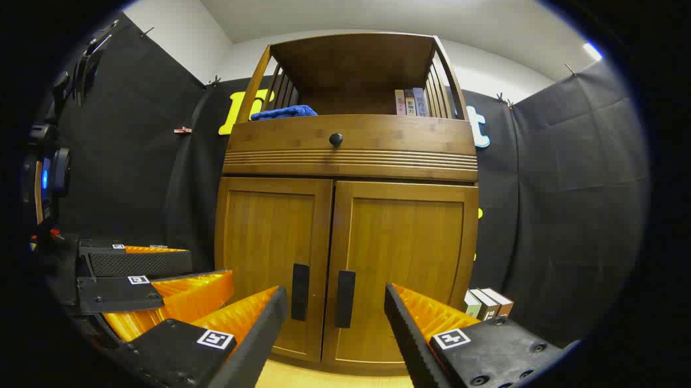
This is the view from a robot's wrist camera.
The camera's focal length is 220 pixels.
Need depth of the surface at (467, 190) from the camera.
35.6 cm
I'm checking: the surface at (495, 289) further than 200 cm from the camera?
No
What is the depth value of the surface at (384, 46)?
56.6 cm
Where along the depth axis is the surface at (242, 45), counting from the camera?
156.6 cm
From the camera's point of view, is the surface at (233, 149) or the surface at (242, 65) farther away?
The surface at (242, 65)
From this vantage point, how far off is the surface at (270, 39)?
154.8 cm
